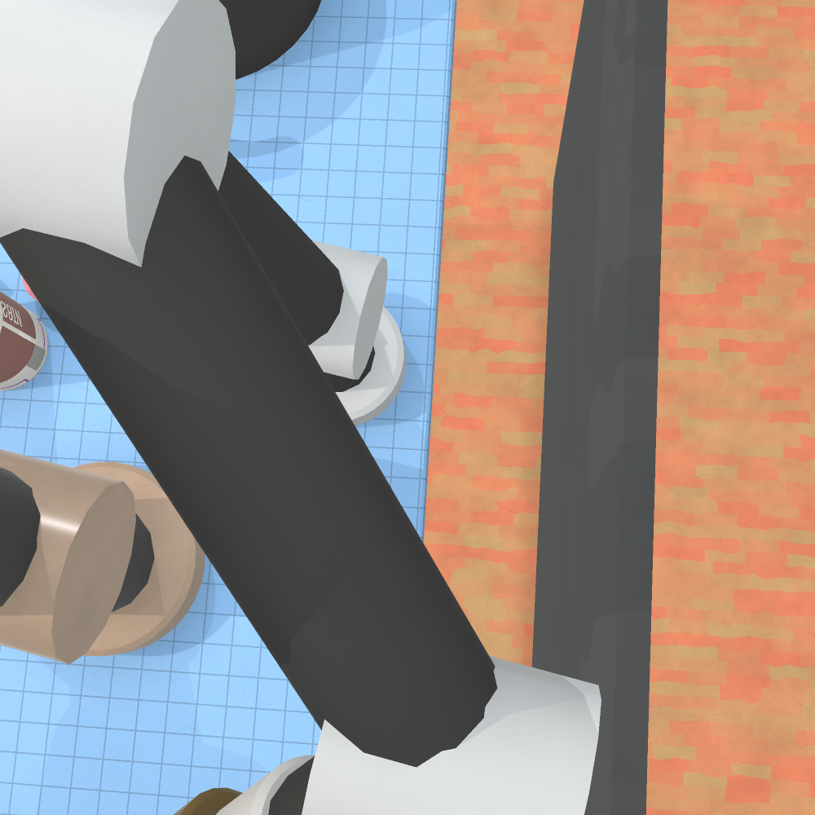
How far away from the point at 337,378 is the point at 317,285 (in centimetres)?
19.7

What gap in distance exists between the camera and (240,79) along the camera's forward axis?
2.814 ft

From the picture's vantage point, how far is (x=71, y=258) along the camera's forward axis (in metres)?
0.275

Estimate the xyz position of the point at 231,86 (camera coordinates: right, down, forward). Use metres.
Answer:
(-0.049, -0.090, 0.310)

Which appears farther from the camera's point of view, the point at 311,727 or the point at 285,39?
the point at 285,39

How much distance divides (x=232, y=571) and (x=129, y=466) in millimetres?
489

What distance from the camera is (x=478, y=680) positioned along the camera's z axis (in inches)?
13.15

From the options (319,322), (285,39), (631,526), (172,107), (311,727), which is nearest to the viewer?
(172,107)

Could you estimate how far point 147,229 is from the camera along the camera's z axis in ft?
0.901

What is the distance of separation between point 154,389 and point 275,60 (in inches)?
24.84

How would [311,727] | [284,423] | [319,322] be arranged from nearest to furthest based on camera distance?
[284,423]
[319,322]
[311,727]

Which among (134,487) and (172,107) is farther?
(134,487)

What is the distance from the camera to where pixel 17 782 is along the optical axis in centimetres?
77.7

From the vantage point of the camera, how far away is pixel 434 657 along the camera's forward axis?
0.322 m

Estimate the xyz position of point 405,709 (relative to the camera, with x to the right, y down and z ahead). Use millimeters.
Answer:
(-1, 87, 319)

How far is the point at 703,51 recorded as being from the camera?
5.985 ft

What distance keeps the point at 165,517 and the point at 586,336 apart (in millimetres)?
414

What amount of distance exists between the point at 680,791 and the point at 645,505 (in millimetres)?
1121

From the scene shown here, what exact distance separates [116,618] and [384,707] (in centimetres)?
48.3

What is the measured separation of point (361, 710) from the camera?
0.319 metres

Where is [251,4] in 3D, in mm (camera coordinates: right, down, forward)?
(-109, -281, 772)

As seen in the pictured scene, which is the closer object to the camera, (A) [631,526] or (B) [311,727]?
(A) [631,526]

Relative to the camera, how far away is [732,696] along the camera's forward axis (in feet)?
5.402
